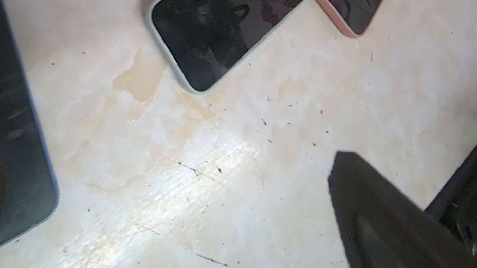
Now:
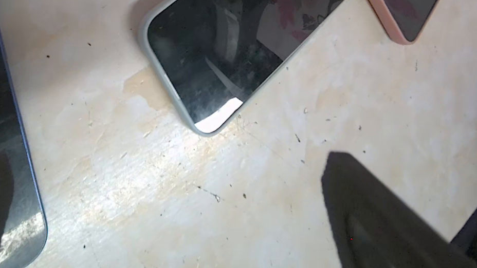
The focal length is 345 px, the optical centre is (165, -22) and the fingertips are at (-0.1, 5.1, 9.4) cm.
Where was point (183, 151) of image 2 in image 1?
[164, 133]
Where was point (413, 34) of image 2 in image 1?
[361, 29]
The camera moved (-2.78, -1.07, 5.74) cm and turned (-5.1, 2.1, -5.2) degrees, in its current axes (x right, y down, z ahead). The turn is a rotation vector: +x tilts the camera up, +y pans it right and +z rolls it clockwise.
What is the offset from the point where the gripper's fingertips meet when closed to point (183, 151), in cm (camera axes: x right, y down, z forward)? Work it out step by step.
Match in image 1: (164, 133)
Lens distortion: small
Corrected for the turn = (164, 133) rotated by (5.1, -2.1, 5.2) degrees = (139, 96)
Shift in y = 96 - 151 = -55 px
Pixels from centre = 96 - (-22) = 118 px
Depth = (focal length × move down - pixels from centre × move ahead) / shift = (345 × (-1.07) - 118 × 5.74) / (-55) = (-369.15 - 677.32) / (-55) = -1046.47 / (-55) = 19.0 cm
Right of the camera ≈ 1.0 cm
Down from the camera ≈ 8.9 cm
Offset = (right, down, depth) - fingertips = (1.0, 8.9, 19.0) - (-0.1, 5.1, 9.4) = (1.1, 3.8, 9.6) cm
Between the fingers? no
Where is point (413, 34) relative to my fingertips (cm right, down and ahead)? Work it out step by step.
Match in image 1: (361, 29)
Lens distortion: small
Corrected for the turn = (361, 29) rotated by (5.1, -2.1, 5.2) degrees = (339, 14)
Shift in x = 339 - 413 = -74 px
Pixels from centre = 339 - 165 = 174 px
Depth = (focal length × move right - pixels from centre × move ahead) / shift = (345 × (-2.78) - 174 × 5.74) / (-74) = (-959.1 - 998.76) / (-74) = -1957.86 / (-74) = 26.5 cm
Right of the camera ≈ 19.0 cm
Down from the camera ≈ 4.0 cm
Offset = (right, down, depth) - fingertips = (19.0, 4.0, 26.5) - (-0.1, 5.1, 9.4) = (19.1, -1.1, 17.1) cm
Between the fingers? no
